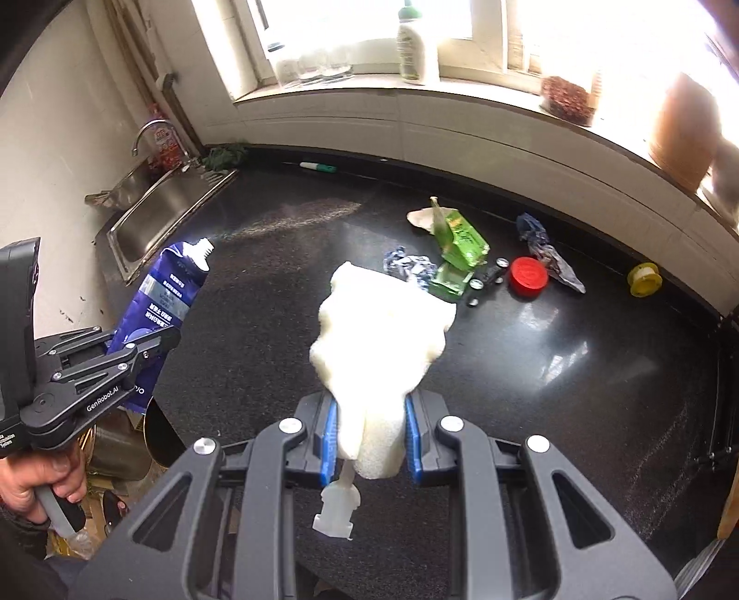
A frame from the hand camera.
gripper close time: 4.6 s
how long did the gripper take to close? The gripper took 4.6 s to close.
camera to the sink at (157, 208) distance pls approx. 78.1 cm
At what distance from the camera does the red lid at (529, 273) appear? approx. 30.3 cm
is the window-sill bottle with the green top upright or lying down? It's standing upright.
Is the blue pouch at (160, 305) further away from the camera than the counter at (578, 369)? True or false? false
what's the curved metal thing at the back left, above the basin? a sink faucet
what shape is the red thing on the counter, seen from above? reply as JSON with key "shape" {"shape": "round"}
